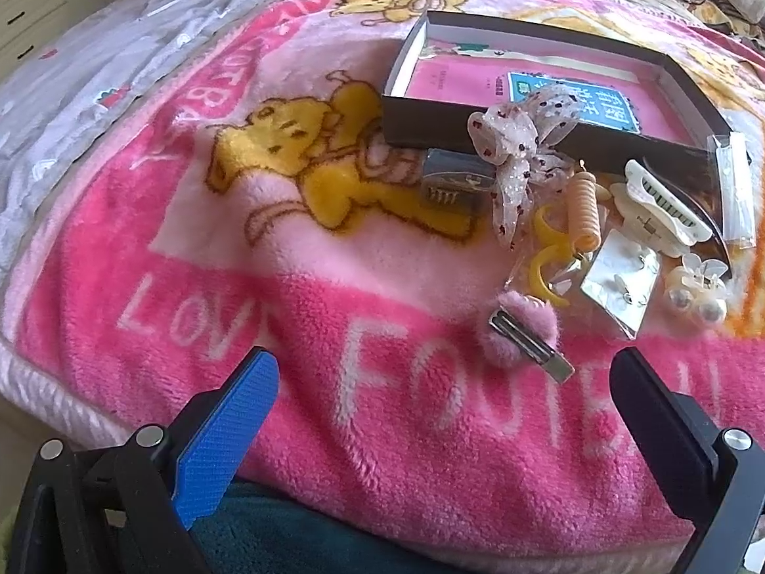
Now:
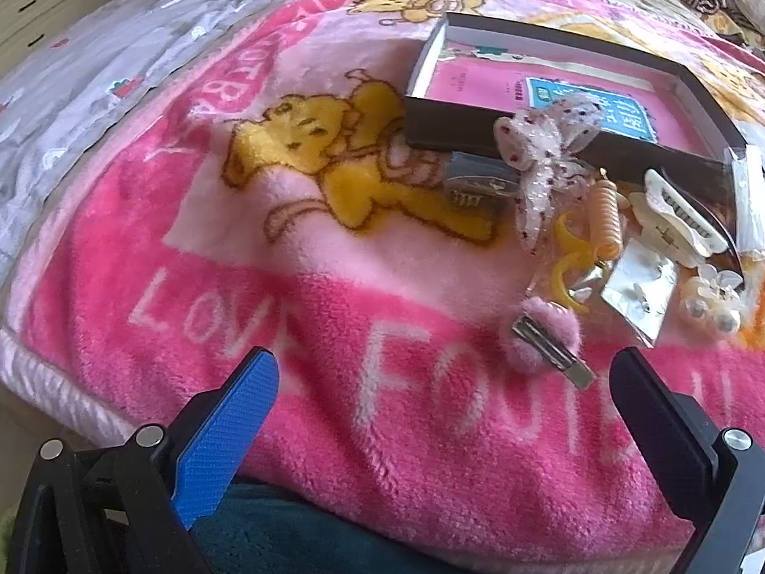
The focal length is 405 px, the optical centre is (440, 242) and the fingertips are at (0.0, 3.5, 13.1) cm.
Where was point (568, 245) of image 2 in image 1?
[546, 238]
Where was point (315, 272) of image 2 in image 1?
[293, 273]
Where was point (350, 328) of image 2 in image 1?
[329, 326]
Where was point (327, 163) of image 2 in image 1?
[307, 164]
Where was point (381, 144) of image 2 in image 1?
[360, 144]
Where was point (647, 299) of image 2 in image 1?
[629, 290]
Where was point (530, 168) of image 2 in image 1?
[506, 162]
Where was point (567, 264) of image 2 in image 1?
[546, 258]
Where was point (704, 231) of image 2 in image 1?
[687, 220]
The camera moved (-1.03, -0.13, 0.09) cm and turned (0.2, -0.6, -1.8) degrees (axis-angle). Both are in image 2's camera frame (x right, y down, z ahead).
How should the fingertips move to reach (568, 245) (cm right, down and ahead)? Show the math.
In image 1: (546, 238)
Lens distortion: too large to triangulate
Depth ≈ 22.9 cm
Right of the camera ≈ 7.5 cm
Down from the camera ≈ 0.2 cm
Offset = (right, down, depth) - fingertips = (7.5, 0.2, 22.9) - (0.0, 3.5, 13.1) = (7.5, -3.3, 9.8) cm
Would the fingertips close on that exact spot? no
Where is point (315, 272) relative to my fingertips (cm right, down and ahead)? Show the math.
In image 1: (293, 273)
Lens distortion: too large to triangulate
Depth ≈ 19.5 cm
Right of the camera ≈ -6.2 cm
Down from the camera ≈ 1.5 cm
Offset = (right, down, depth) - fingertips = (-6.2, 1.5, 19.5) - (0.0, 3.5, 13.1) = (-6.2, -2.0, 6.4) cm
Would the fingertips close on that exact spot? no
